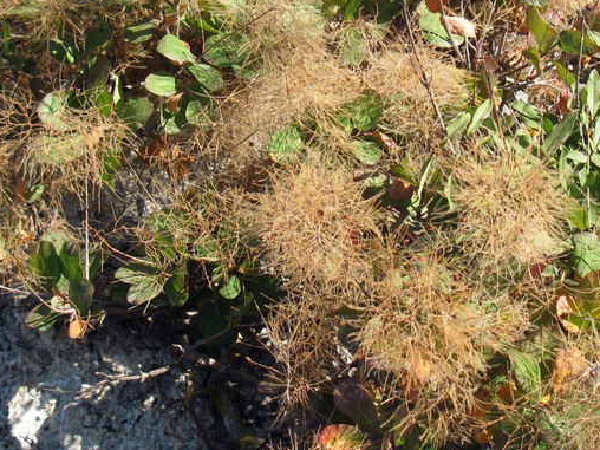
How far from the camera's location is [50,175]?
198 cm

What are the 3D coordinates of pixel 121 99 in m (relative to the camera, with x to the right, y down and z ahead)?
(-0.41, -0.29, 1.94)

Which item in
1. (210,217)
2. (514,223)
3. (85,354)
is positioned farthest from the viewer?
(85,354)

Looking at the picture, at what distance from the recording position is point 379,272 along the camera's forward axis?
1.68 metres

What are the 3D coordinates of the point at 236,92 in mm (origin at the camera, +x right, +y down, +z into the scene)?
(-142, -299, 1895)

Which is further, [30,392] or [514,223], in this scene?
[30,392]

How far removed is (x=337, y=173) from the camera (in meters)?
1.74

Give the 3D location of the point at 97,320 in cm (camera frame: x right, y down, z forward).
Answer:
(-48, 22, 207)

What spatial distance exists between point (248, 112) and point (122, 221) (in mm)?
521

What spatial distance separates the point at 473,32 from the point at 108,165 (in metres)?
0.89

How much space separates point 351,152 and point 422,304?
1.26ft

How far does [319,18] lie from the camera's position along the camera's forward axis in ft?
6.21

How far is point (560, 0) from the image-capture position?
199 centimetres

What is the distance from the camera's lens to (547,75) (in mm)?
1980

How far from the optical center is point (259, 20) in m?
1.87

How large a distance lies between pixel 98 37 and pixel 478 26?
0.89 metres

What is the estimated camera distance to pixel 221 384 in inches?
87.9

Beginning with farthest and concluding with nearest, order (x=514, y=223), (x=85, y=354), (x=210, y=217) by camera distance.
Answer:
(x=85, y=354) → (x=210, y=217) → (x=514, y=223)

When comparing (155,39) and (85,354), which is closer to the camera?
(155,39)

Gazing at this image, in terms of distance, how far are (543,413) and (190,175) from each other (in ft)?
3.09

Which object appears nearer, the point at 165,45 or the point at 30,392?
the point at 165,45

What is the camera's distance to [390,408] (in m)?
1.69

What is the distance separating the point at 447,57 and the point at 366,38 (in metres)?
0.19
